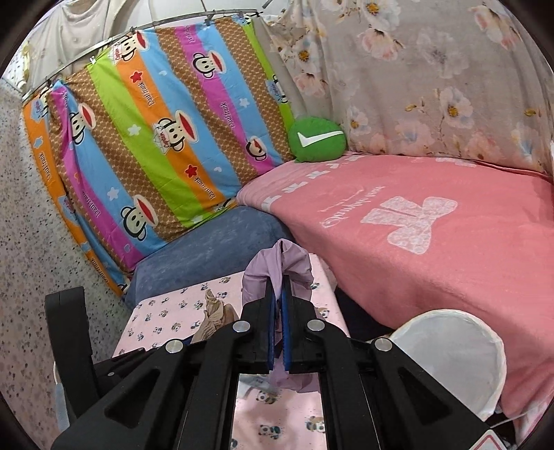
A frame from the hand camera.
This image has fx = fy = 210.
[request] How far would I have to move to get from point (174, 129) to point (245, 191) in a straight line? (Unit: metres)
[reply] 0.502 metres
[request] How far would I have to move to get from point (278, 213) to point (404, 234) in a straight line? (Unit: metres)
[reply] 0.504 metres
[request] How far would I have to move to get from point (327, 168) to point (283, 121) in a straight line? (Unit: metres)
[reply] 0.442 metres
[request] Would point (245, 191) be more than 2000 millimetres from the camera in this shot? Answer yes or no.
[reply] no
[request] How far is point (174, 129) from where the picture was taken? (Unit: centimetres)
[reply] 85.0 centimetres
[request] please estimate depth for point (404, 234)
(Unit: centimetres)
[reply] 44.1 centimetres
